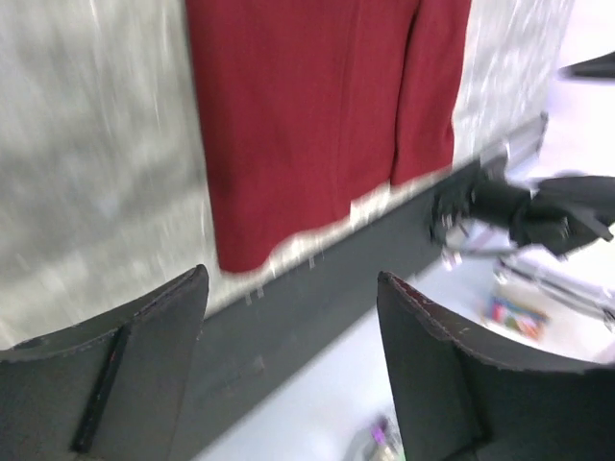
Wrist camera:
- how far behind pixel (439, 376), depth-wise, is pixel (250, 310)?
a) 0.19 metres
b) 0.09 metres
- a) 0.19 metres
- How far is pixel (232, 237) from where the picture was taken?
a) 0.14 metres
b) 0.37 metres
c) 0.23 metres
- c) 0.23 metres
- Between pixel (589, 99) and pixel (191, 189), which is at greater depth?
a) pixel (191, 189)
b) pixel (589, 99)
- b) pixel (589, 99)
